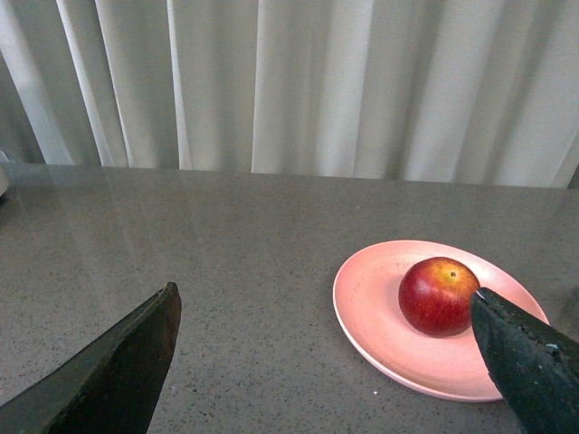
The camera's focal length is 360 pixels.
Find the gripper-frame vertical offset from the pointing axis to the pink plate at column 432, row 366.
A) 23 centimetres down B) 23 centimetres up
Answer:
A
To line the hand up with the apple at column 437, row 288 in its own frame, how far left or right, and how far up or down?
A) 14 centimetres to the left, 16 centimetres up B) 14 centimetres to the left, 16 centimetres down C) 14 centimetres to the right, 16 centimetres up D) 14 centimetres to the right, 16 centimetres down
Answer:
D
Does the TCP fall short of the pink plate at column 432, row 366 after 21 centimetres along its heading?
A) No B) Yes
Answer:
A
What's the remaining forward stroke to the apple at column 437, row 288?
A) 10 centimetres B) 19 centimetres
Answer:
B
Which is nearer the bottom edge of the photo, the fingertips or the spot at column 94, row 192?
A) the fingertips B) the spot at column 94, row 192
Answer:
A
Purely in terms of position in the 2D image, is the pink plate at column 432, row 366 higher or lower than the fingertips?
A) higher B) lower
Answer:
B
